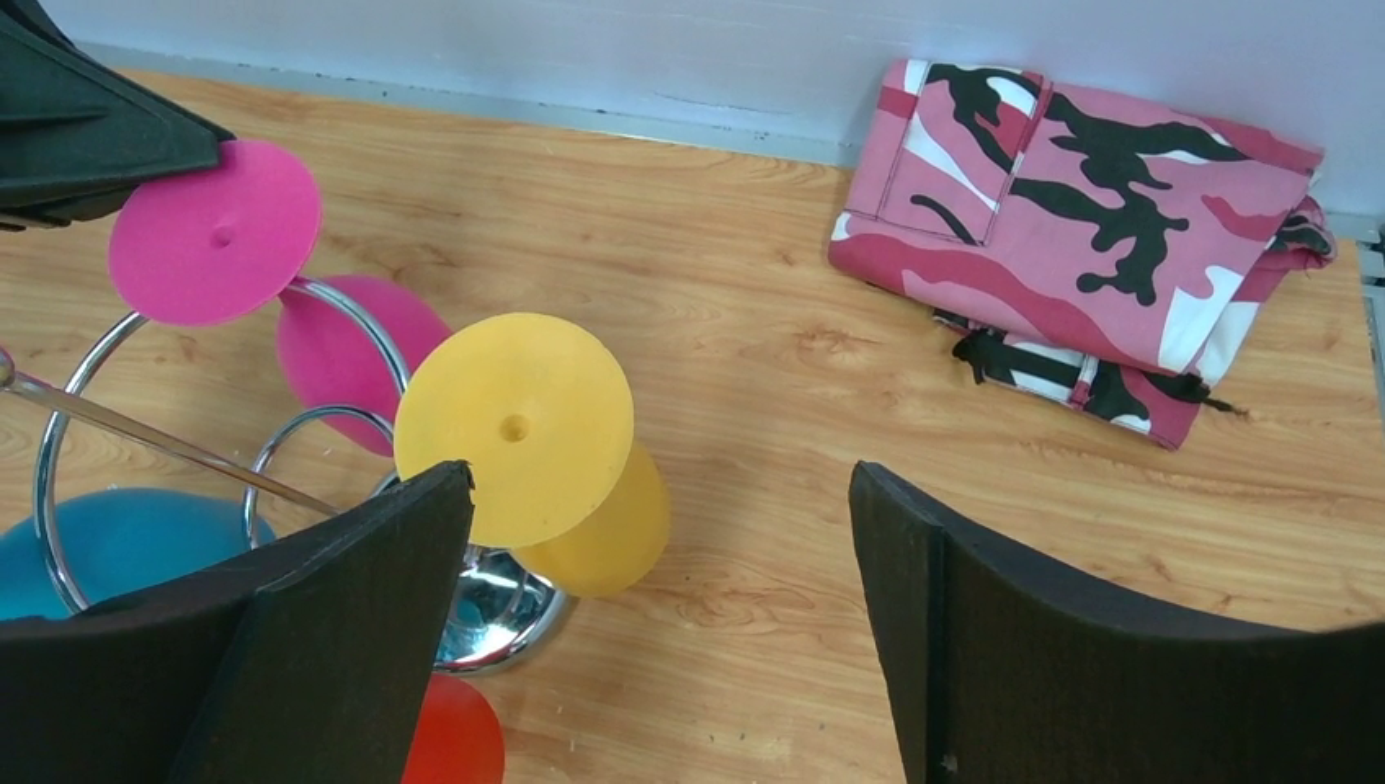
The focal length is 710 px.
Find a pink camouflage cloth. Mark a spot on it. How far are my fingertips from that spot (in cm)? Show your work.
Where the fingertips would meet: at (657, 480), depth: about 14.9 cm
Pink camouflage cloth: at (1075, 213), depth: about 42.7 cm
Forward = object depth - fingertip depth = 42.7 - 14.9 = 27.8 cm
Right of the fingertips: about 24.4 cm
Down from the fingertips: about -12.6 cm
Total distance = sqrt(forward^2 + right^2 + down^2) = sqrt(27.8^2 + 24.4^2 + (-12.6)^2) = 39.1 cm
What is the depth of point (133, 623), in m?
0.065
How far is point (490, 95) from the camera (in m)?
0.598
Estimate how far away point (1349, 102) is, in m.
0.442
